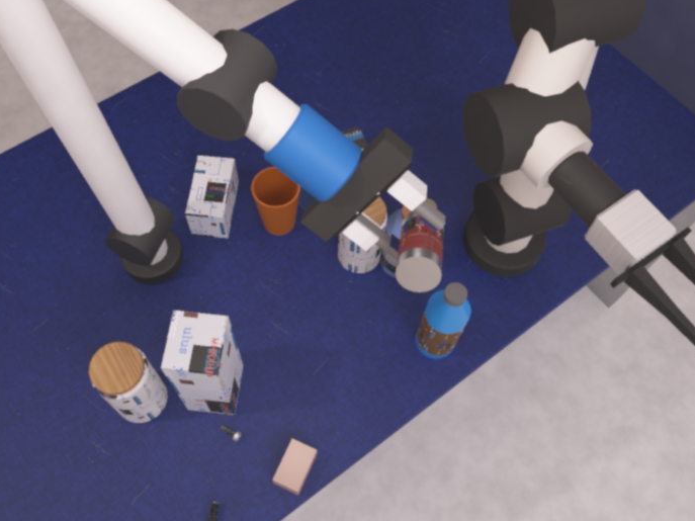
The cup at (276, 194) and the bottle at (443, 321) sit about 36.7 centimetres from each other.
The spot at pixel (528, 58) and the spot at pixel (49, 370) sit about 80.1 centimetres from each other.
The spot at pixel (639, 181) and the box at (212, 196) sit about 74.1 centimetres from each other.
